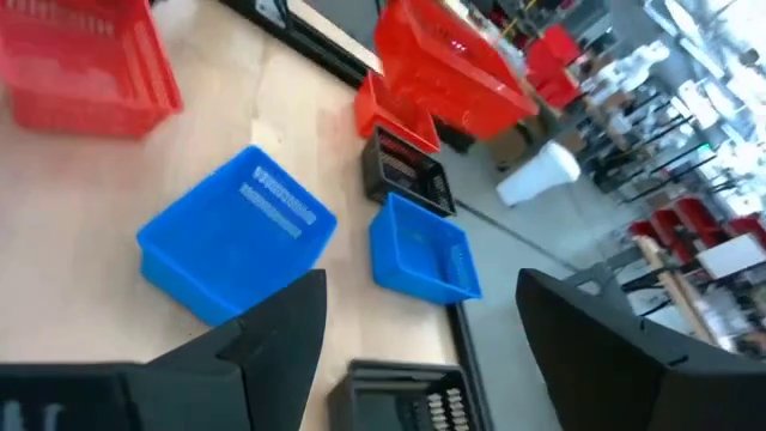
[request] lateral delta fingertips to the red basket at (x=86, y=73)
[reply] left by 282 mm
[request] Left or right: which way must the jaws travel to line up with the blue basket at (x=241, y=235)?
[reply] left
[request] Up-down offset from the TCP line to the red basket at (x=86, y=73), per the wrist camera?
[reply] up by 56 mm
